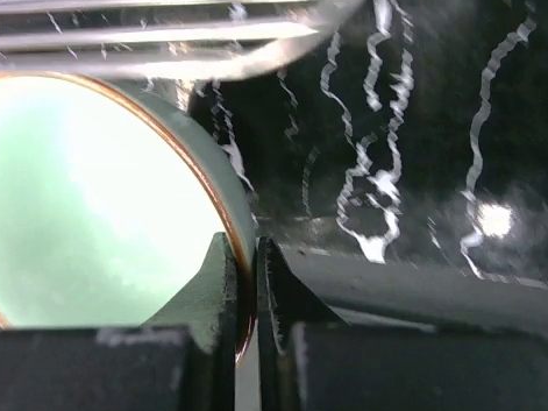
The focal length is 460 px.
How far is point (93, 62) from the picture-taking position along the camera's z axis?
0.210 m

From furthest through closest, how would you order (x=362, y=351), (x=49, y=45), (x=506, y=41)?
(x=49, y=45) → (x=506, y=41) → (x=362, y=351)

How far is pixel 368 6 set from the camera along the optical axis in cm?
14.9

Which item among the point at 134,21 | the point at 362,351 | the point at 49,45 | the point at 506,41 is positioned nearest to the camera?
the point at 362,351

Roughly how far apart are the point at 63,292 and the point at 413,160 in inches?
5.46

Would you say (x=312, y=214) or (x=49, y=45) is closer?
(x=312, y=214)

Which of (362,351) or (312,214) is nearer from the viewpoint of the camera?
(362,351)

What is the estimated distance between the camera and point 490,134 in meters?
0.150

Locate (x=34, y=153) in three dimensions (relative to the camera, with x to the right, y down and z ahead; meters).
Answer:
(-0.083, -0.018, 0.153)

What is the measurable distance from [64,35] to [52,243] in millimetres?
107

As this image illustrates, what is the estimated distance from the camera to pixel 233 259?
120mm

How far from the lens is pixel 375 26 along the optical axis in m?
0.151

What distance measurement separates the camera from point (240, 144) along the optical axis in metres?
0.193

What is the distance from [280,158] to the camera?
0.615ft

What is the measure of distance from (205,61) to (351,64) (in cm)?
6.1

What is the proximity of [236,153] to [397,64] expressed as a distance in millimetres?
76

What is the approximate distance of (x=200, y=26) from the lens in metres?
0.178

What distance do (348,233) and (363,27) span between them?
0.262 feet

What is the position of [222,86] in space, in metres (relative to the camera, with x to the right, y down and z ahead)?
(-0.021, -0.049, 0.185)

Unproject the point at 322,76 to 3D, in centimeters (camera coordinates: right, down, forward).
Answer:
(1.8, -4.7, 16.6)

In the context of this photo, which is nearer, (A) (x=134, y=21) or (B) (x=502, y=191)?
(B) (x=502, y=191)

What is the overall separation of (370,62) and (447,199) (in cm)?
5.6

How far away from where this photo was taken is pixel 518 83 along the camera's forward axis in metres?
0.141
